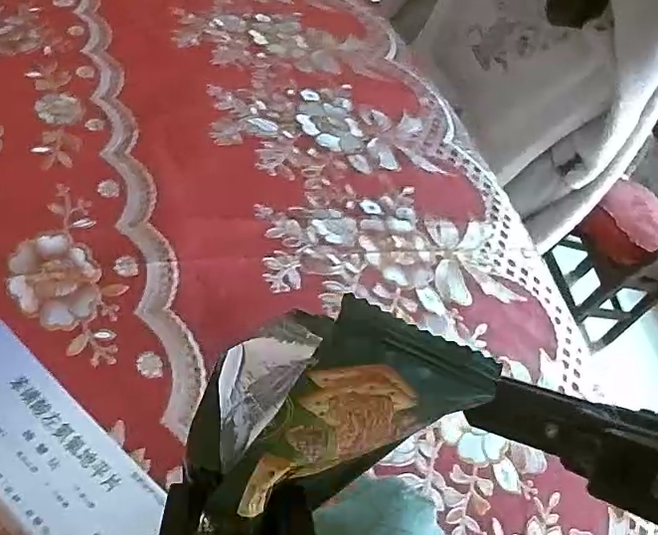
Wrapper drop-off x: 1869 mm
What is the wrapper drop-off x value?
1869 mm

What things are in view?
Snack wrapper, tablecloth, printed white box, pale fabric, black gripper

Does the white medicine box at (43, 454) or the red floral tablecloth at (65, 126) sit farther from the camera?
The red floral tablecloth

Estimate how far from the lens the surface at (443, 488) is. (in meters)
0.266 meters

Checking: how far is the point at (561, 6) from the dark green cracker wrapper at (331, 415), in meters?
0.790 meters

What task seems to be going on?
A gripper seems to be picking up or moving a snack wrapper over a table.

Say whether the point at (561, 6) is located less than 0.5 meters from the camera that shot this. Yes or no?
No

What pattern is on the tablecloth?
It has pale flowers and leaves with scalloped bands on a red background.

